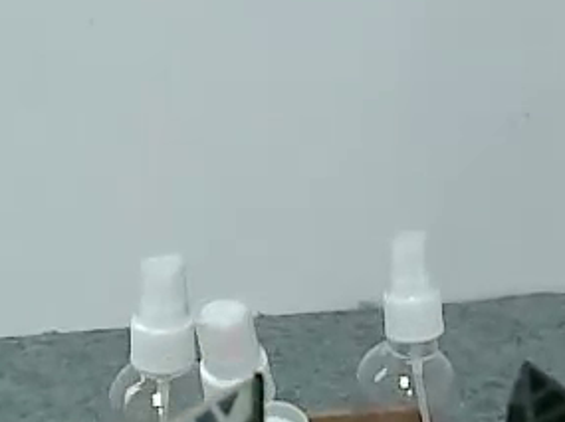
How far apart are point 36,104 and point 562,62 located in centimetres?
36.7

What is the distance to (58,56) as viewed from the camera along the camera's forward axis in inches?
23.08

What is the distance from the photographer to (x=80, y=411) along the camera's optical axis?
23.06 inches

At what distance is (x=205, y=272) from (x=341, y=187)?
12.0cm

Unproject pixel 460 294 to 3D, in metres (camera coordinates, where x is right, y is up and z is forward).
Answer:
(0.143, -0.067, 0.705)

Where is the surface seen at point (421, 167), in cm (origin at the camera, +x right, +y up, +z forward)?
(10.4, 3.3, 66.5)

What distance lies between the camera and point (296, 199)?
660 mm

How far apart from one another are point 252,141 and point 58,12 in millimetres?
151

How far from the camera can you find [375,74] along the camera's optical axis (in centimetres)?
62.8

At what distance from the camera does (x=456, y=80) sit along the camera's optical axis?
2.097ft

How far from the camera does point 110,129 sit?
613mm

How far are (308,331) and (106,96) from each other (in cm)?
23.0

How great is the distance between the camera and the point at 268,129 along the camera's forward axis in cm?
63.3

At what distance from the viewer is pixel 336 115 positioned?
63.7 cm

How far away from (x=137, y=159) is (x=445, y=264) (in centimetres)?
25.0

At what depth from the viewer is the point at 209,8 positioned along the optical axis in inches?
23.08

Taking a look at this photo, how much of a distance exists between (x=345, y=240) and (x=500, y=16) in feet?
0.654

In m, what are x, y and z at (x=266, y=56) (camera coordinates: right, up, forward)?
(-0.010, 0.104, 0.608)
